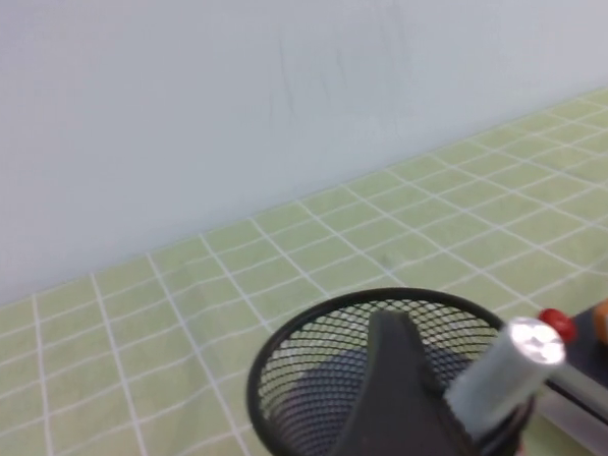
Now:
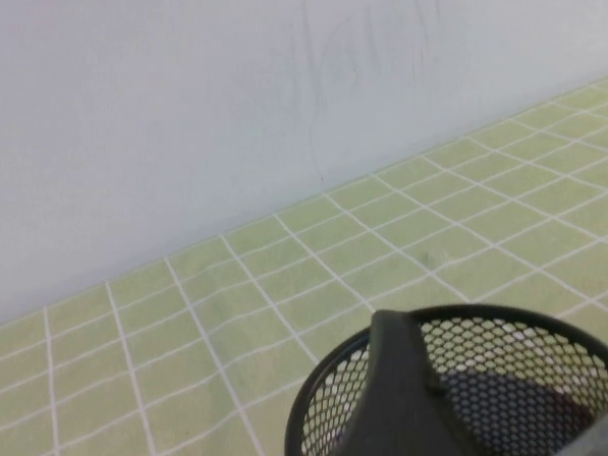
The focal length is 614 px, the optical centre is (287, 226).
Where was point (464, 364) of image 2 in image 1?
hidden
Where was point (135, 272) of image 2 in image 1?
[119, 265]
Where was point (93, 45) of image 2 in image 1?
[90, 55]
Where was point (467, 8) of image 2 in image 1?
[432, 37]
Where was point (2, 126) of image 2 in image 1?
[3, 125]
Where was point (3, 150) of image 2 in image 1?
[2, 147]
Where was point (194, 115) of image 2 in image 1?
[179, 123]
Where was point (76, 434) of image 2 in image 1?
[64, 403]
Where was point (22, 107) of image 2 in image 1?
[22, 108]
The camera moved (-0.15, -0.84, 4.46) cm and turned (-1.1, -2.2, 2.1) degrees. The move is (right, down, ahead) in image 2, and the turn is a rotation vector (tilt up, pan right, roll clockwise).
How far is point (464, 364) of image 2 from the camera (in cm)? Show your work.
Match in image 1: hidden, so can't triangulate
Depth ≈ 19.7 cm
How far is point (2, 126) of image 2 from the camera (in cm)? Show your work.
Match in image 1: (3, 125)
Lens distortion: small
Corrected for the turn = (3, 125) rotated by (1.1, 2.2, -2.1) degrees = (27, 125)
Shift in x = 27 - 2 = 25 px
Pixels from centre = 27 - 287 = -260 px
Depth = (focal length · move right - pixels from centre · move ahead) / shift = (614 · (-0.15) - (-260) · 4.46) / 25 = (-92.1 - (-1159.6)) / 25 = 1067.5 / 25 = 42.7 cm
